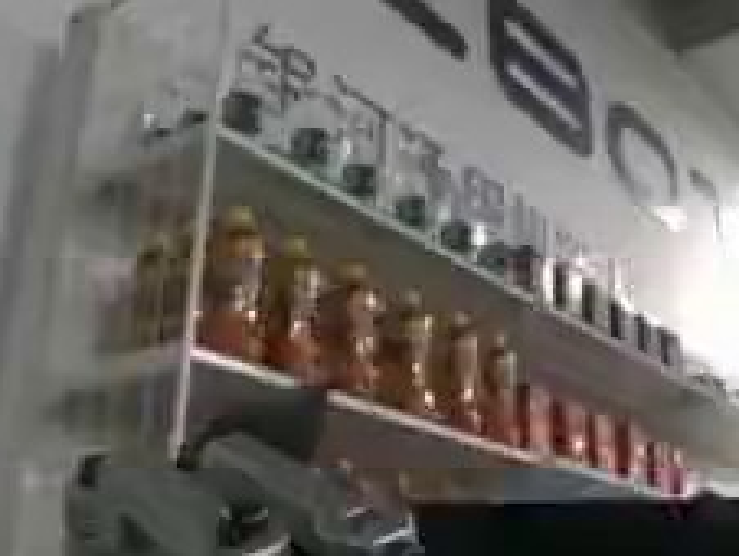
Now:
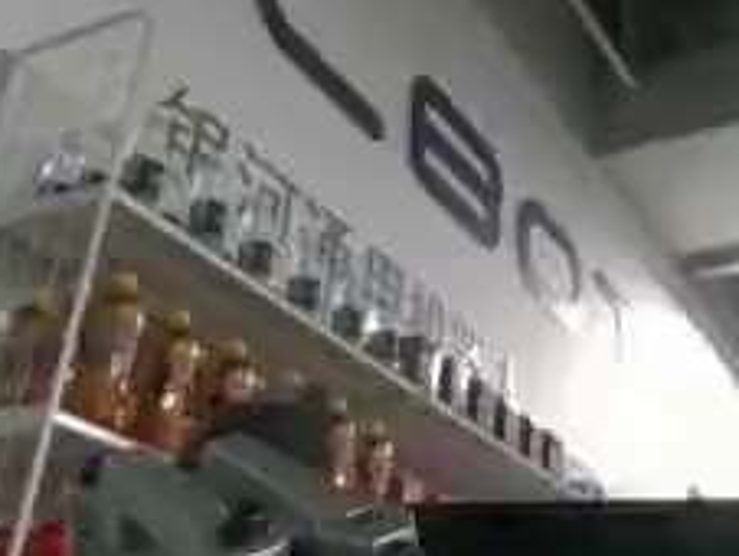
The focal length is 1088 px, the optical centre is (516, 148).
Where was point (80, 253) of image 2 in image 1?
[193, 191]
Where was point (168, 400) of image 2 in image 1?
[295, 328]
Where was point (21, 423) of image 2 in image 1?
[160, 362]
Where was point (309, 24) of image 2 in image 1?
out of view
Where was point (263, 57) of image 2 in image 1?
out of view
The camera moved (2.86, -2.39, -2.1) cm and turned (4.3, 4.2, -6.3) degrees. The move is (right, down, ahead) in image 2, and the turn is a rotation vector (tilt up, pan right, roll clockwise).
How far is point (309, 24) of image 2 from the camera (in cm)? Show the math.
In image 1: out of view, so can't triangulate
Depth by eye: about 240.5 cm
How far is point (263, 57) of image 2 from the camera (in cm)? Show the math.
In image 1: out of view, so can't triangulate
Depth by eye: about 220.9 cm
